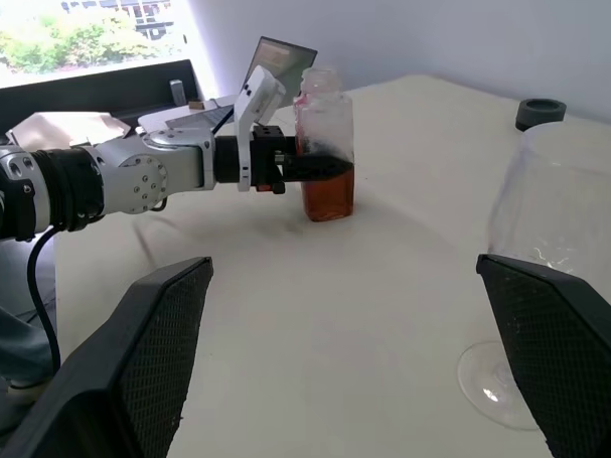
| foreground pick, the drink seen at (329,200) vs the spot at pixel (554,350) | the spot at pixel (554,350) |
| the spot at pixel (196,295) depth (from camera) | 9.0 cm |
| the spot at pixel (261,250) depth value | 41.5 cm |
| depth at the spot at pixel (153,257) | 42.1 cm |
| the spot at pixel (187,321) vs the spot at pixel (164,147) nearer | the spot at pixel (187,321) |
| range to the spot at pixel (261,92) | 36.1 cm |
| the spot at pixel (554,350) → the drink seen at (329,200) length | 36.1 cm |
| the spot at pixel (261,92)–the spot at pixel (261,250) distance | 15.7 cm |
